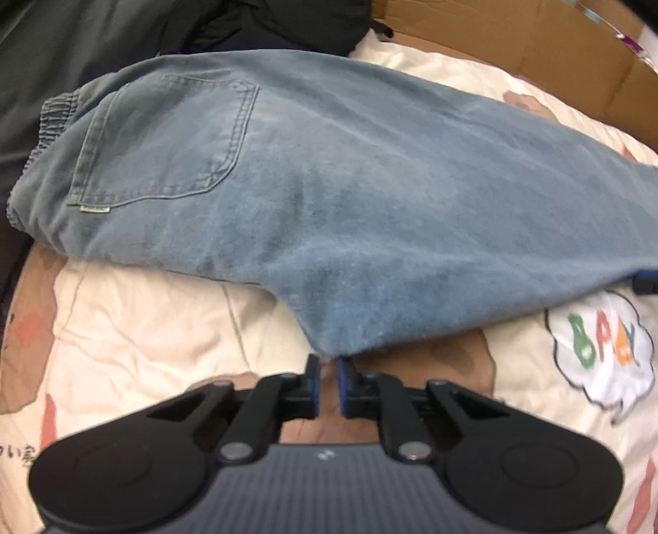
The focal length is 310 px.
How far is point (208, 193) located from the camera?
0.209 meters

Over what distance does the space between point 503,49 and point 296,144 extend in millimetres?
558

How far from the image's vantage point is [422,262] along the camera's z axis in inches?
7.65

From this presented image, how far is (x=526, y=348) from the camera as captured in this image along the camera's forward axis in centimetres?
18.3

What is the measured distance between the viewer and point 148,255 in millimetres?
201

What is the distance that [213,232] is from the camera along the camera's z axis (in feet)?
0.657

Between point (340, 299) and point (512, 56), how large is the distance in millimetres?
642

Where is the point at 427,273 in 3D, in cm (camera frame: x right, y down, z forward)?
(6.3, -0.4, 19.0)

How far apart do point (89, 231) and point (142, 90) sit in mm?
141

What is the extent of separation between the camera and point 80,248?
0.203 metres

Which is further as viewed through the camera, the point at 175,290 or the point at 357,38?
the point at 357,38

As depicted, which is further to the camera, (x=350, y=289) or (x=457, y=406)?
(x=350, y=289)

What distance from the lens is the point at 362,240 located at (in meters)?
0.204

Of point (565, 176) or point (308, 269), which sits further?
point (565, 176)

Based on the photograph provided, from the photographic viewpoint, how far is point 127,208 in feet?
0.668

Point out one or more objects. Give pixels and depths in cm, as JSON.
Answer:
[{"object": "jeans", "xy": [330, 197], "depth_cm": 21.7}, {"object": "printed quilt", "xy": [144, 329], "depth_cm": 18.5}]

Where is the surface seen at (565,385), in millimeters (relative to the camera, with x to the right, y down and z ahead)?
(180, 81, 170)

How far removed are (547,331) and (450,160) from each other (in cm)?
16.7
